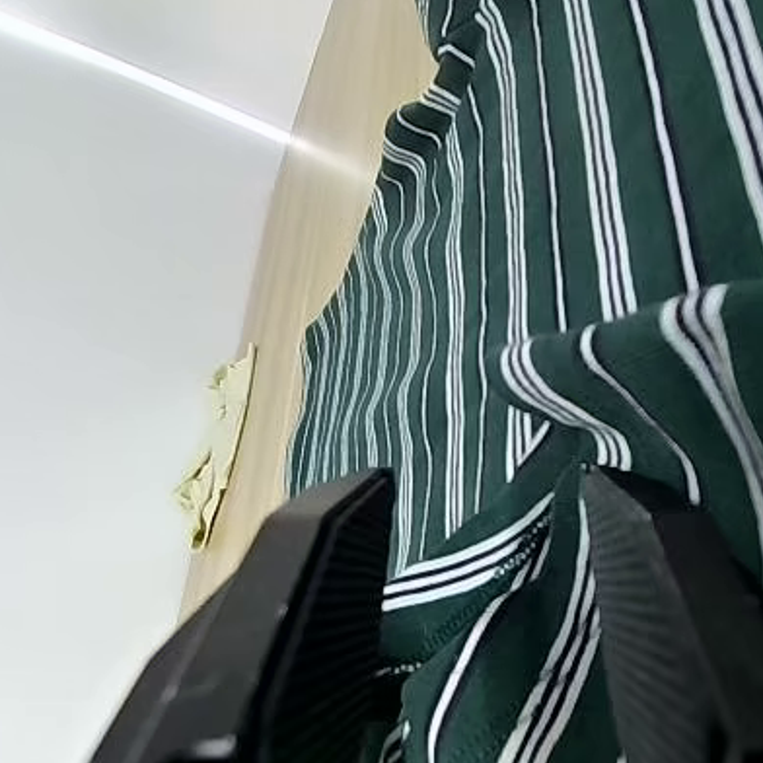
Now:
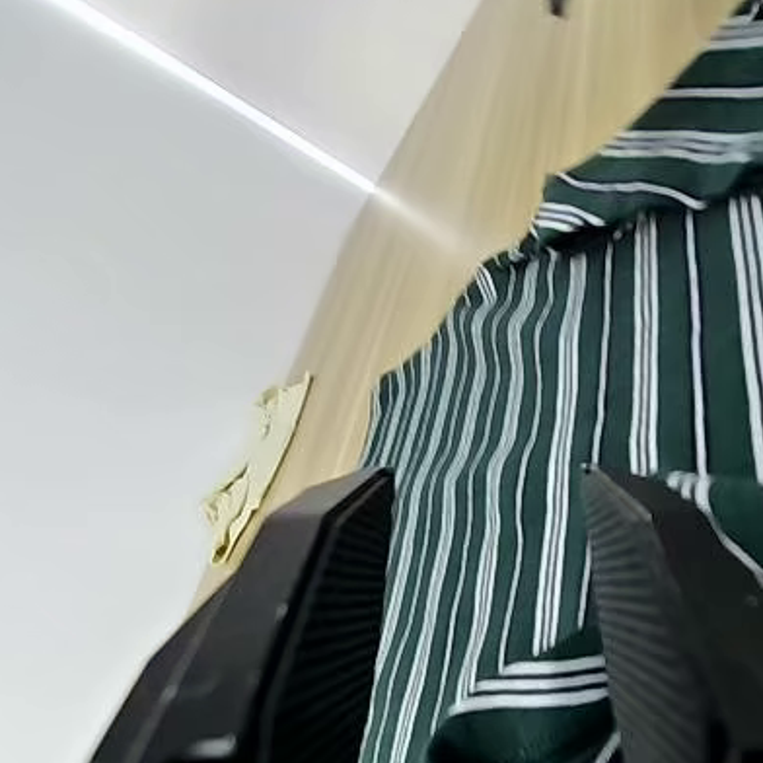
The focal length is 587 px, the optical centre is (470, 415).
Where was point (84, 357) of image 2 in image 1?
[19, 365]
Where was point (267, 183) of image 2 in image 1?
[178, 154]
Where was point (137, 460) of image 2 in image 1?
[97, 461]
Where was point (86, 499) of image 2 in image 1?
[52, 508]
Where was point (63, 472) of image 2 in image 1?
[22, 484]
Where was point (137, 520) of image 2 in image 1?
[109, 520]
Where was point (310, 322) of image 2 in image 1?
[251, 293]
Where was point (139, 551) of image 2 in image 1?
[118, 550]
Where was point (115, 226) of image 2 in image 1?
[24, 224]
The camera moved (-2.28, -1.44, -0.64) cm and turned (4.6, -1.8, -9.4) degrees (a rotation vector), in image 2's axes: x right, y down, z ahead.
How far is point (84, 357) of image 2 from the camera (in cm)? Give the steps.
In image 1: (19, 365)
Lens distortion: small
Corrected for the turn = (19, 365) rotated by (-4.6, 1.8, 9.4) degrees = (61, 343)
Shift in x = 61 - 84 = -23 px
Pixels from centre = 61 - 470 = -409 px
Depth = (focal length · move right - pixels from centre · move ahead) / shift = (587 · (-2.28) - (-409) · (-0.64)) / (-23) = (-1338.36 - 261.76) / (-23) = -1600.12 / (-23) = 69.6 cm
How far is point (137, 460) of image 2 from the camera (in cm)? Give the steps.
In image 1: (97, 461)
Lens distortion: small
Corrected for the turn = (97, 461) rotated by (-4.6, 1.8, 9.4) degrees = (114, 448)
Shift in x = 114 - 137 = -23 px
Pixels from centre = 114 - 470 = -356 px
Depth = (focal length · move right - pixels from centre · move ahead) / shift = (587 · (-2.28) - (-356) · (-0.64)) / (-23) = (-1338.36 - 227.84) / (-23) = -1566.2 / (-23) = 68.1 cm
